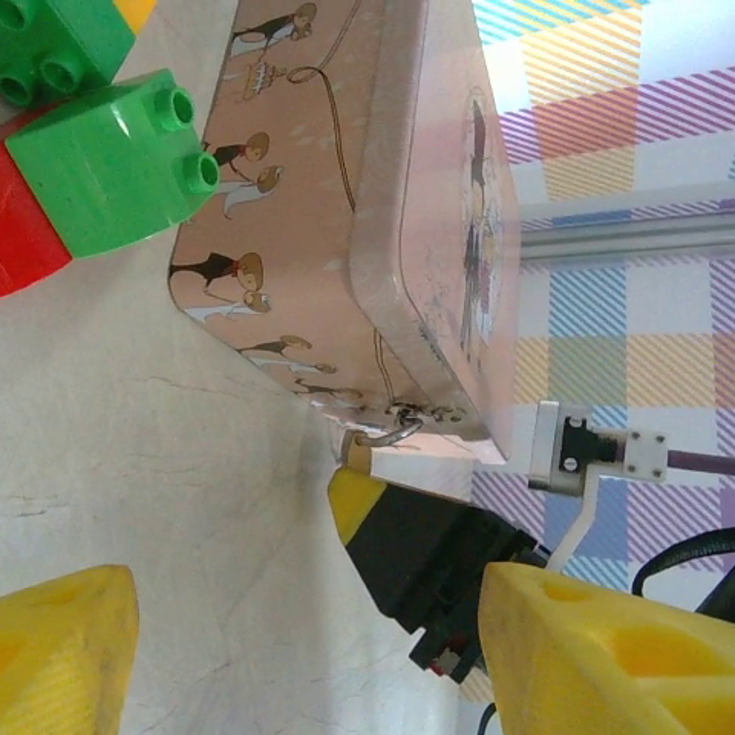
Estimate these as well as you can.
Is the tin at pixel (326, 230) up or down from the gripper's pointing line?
Up.
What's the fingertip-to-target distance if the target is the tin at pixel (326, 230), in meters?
0.125 m.
